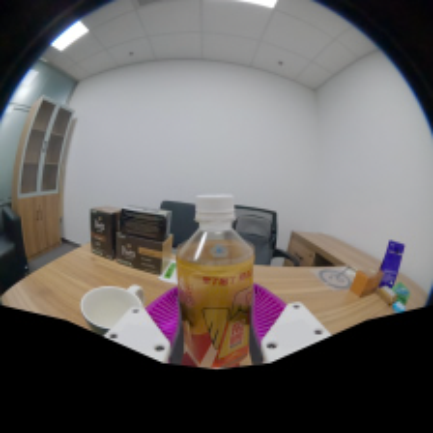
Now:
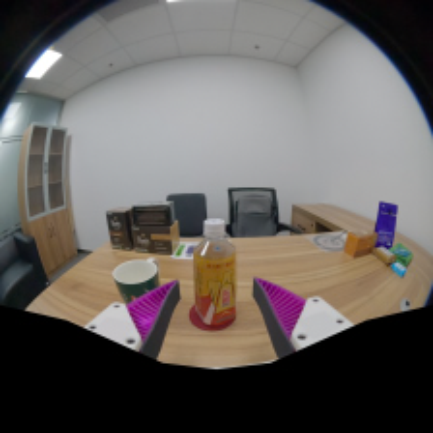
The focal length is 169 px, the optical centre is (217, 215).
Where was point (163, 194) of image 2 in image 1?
[158, 200]
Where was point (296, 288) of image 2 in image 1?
hidden
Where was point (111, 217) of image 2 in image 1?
[95, 216]
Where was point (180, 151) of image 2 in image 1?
[184, 157]
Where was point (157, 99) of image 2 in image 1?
[170, 99]
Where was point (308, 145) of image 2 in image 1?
[314, 172]
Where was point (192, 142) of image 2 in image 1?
[197, 149]
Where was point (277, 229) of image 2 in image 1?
[273, 254]
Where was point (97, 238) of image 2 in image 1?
[83, 232]
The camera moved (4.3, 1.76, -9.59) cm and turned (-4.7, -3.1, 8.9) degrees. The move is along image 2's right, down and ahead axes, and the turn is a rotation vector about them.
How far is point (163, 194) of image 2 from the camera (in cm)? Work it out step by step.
In image 1: (158, 200)
Lens distortion: small
Corrected for the turn = (158, 200) rotated by (4.7, 3.1, -8.9) degrees = (165, 195)
Disparity in x = 165 − 163 = 2 px, too small to triangulate
Estimated depth ≈ 171.6 cm
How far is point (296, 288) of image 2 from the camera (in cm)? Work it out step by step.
In image 1: hidden, so can't triangulate
Estimated depth ≈ 34.3 cm
